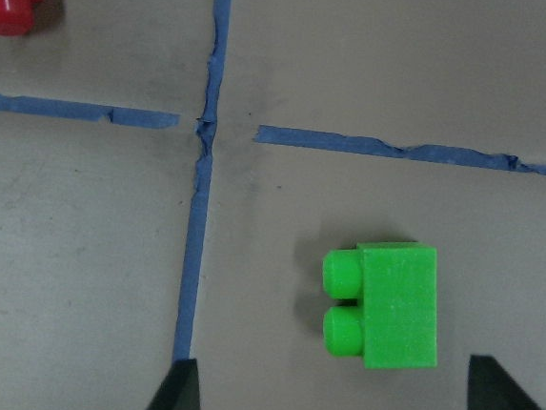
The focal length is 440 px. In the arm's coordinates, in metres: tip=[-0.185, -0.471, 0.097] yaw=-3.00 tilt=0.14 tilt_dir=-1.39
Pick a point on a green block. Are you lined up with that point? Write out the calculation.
Green block: pixel (388, 329)
Spot straight below the gripper: (321, 316)
Error right in the image ≈ 0.033 m
Error up in the image ≈ -0.003 m
Image right, in the arm's axes = (cos(yaw), sin(yaw)) = (cos(-3.00), sin(-3.00)) = (-0.990, -0.141)
Image up, in the arm's axes = (-sin(yaw), cos(yaw)) = (0.141, -0.990)
Move = error right × image right + error up × image up = 0.033 × (-0.990, -0.141) + (-0.003) × (0.141, -0.990) = (-0.033, -0.002) m
New position = tip + move = (-0.185, -0.471) + (-0.033, -0.002) = (-0.218, -0.473) m
Length of the move = √((-0.033)² + (-0.002)²) = 0.033 m
Lined up (within 0.02 m)? 0.033 ≥ 0.02, so no
